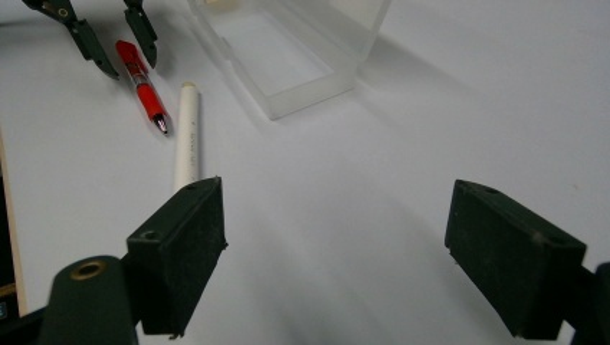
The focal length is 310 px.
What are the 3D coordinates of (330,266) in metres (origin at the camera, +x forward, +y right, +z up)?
(0.144, 0.012, -0.044)

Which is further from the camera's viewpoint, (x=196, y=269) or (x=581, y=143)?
(x=581, y=143)

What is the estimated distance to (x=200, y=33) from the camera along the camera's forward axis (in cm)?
29.5

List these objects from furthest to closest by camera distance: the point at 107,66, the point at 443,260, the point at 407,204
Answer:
the point at 107,66, the point at 407,204, the point at 443,260

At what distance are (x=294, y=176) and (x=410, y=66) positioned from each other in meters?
0.135

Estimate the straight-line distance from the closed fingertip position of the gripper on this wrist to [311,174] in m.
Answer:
0.067

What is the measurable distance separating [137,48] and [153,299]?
11.37 inches

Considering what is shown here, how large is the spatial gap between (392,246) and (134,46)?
0.874 feet

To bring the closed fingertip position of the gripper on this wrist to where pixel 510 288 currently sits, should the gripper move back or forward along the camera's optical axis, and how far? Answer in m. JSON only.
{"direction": "back", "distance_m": 0.037}

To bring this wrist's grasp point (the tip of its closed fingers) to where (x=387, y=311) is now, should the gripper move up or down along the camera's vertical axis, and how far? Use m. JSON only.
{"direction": "down", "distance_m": 0.052}

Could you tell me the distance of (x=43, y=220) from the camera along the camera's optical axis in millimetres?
171

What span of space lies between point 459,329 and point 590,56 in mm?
240

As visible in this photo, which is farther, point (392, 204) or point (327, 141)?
point (327, 141)

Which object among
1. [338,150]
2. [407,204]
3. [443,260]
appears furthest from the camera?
[338,150]

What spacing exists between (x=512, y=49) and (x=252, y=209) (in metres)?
0.239

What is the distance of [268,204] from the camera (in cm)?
16.8

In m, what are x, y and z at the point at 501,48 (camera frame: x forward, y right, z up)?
(0.248, 0.157, 0.099)

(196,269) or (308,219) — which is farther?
(308,219)

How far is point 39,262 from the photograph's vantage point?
15.4 centimetres

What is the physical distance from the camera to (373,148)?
0.188m

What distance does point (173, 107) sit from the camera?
22.6 centimetres

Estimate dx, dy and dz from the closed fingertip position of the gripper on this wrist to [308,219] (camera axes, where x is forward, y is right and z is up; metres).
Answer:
(0.048, -0.007, -0.018)

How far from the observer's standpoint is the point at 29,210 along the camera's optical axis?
0.175 metres

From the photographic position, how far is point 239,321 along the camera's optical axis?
5.17 inches

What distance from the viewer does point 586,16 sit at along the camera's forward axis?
268 mm

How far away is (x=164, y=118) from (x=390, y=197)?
0.510ft

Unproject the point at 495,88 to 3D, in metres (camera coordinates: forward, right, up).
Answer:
(0.217, 0.134, 0.059)
